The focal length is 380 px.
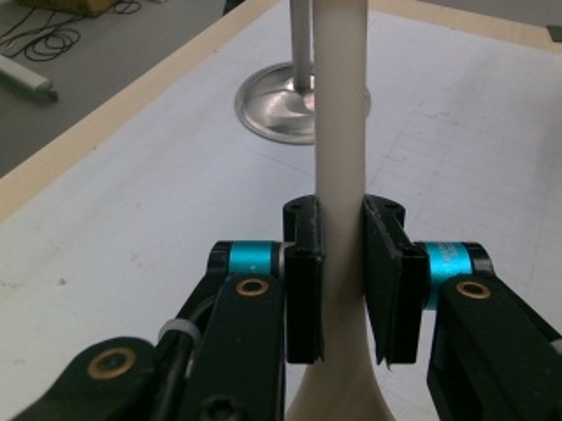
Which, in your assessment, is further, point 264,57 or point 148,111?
point 264,57

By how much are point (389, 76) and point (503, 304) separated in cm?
43.0

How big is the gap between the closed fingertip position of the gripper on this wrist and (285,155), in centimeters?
26.7

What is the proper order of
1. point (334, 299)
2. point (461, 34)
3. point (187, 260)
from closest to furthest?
point (334, 299) < point (187, 260) < point (461, 34)

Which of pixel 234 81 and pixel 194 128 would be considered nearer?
pixel 194 128

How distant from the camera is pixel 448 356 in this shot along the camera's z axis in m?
0.065

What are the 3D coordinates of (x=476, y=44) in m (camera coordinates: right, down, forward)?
(0.255, -0.216, 0.477)

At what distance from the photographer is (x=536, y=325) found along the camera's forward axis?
0.193ft

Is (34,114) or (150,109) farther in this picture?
(34,114)

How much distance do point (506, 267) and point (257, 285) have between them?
27.9cm

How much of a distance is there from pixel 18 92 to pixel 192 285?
170.6cm

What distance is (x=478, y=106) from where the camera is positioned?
1.317ft

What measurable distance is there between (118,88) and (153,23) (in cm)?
52.7

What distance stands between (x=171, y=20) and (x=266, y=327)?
213.6cm

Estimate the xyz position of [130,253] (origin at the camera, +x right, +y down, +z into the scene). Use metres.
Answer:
(-0.120, 0.035, 0.315)

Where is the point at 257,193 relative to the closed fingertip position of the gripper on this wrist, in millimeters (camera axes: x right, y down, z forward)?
(-37, -22, 232)

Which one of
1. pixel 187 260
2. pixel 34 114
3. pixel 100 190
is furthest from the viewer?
pixel 34 114

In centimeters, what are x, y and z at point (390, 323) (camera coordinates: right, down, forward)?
(2.1, 2.2, 7.3)

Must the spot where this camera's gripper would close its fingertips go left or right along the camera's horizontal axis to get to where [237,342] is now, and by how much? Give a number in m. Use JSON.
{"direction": "left", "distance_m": 0.023}

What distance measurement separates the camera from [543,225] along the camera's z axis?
30.3 cm

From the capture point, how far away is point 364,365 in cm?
9.5

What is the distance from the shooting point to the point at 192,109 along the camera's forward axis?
424 mm

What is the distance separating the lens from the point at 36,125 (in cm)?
144.6

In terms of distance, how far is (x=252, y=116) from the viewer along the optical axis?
0.404m

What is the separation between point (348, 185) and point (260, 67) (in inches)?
16.39

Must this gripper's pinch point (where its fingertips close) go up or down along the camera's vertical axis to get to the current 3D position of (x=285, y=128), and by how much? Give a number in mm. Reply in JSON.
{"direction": "up", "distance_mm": 90}

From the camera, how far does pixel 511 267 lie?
0.281m
